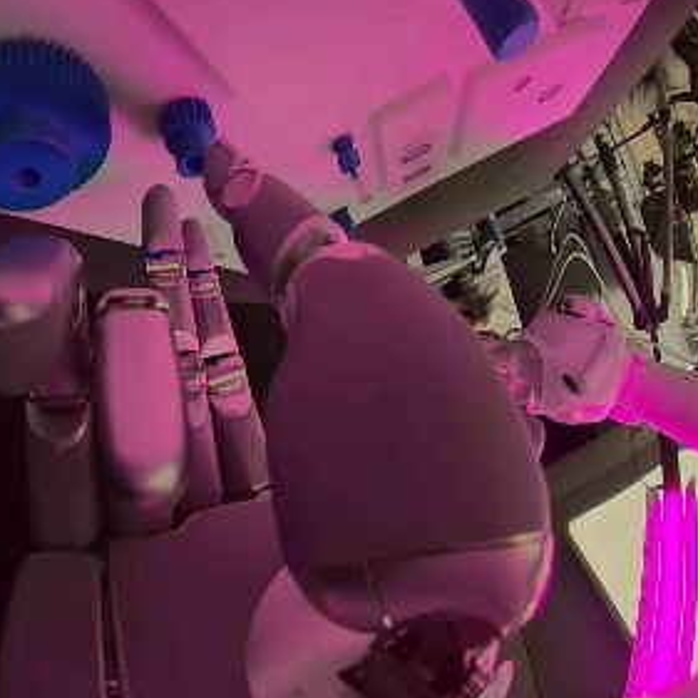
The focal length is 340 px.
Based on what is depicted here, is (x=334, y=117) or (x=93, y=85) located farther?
(x=334, y=117)

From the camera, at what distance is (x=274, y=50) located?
0.099 meters

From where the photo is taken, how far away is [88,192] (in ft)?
0.380

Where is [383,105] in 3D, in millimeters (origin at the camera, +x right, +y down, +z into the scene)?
(23, -107, 167)

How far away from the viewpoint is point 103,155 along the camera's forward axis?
0.084 metres

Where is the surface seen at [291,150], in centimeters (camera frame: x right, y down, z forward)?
(-2.9, -8.8, 17.0)

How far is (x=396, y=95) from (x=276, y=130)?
2.71 inches

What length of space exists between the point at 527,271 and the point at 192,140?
1.667 meters

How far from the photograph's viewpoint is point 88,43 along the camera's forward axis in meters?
0.060

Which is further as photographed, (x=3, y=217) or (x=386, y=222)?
(x=386, y=222)

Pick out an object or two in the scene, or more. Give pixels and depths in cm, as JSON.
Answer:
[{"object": "small blue gear", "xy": [190, 125], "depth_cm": 10.1}]

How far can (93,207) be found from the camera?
127 millimetres

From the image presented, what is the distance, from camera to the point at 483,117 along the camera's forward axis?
0.216 m

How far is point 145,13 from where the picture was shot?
0.063 meters

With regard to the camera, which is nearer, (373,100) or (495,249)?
(373,100)

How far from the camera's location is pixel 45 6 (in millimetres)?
42

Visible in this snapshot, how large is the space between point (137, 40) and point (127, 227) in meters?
0.112

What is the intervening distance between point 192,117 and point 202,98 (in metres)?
0.011
